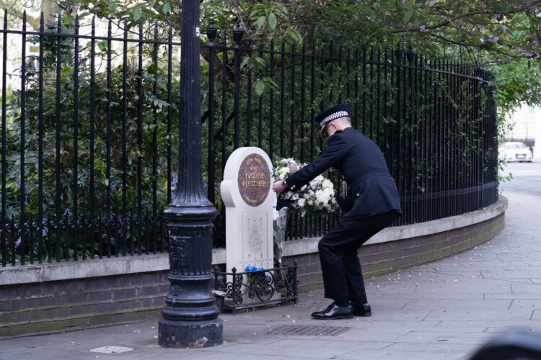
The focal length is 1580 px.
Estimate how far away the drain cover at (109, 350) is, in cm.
1120.5
